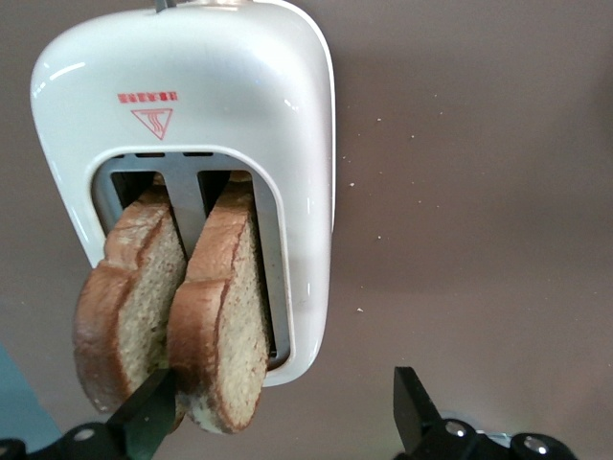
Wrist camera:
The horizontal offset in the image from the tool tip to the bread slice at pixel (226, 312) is 0.02 meters left.
